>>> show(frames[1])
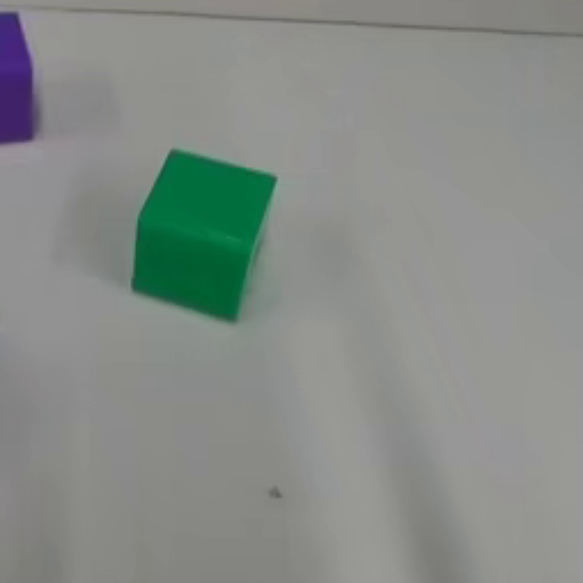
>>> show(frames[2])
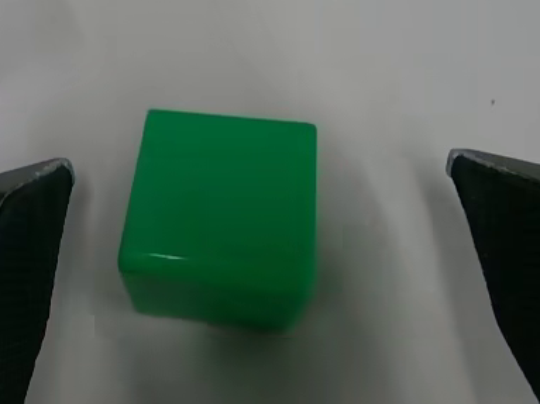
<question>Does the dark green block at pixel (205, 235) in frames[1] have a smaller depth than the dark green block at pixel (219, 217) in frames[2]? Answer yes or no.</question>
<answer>no</answer>
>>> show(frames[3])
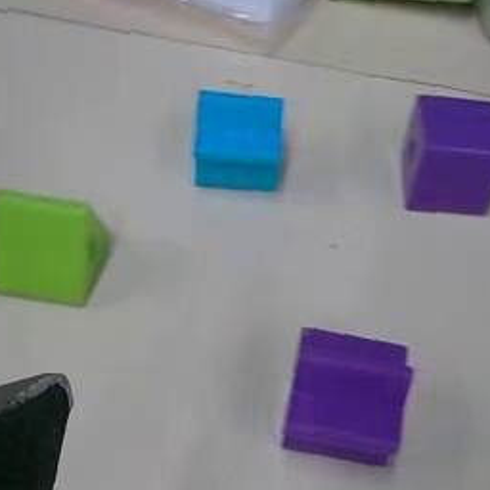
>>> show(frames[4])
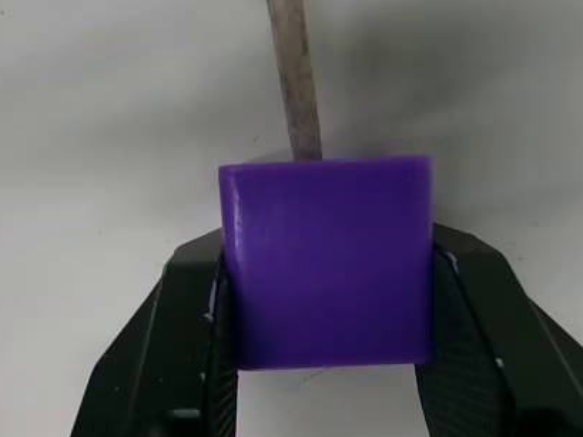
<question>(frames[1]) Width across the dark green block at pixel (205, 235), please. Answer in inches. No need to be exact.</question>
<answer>1 in</answer>
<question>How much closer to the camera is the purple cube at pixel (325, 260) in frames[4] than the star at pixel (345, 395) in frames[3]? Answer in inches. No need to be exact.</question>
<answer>4 in</answer>
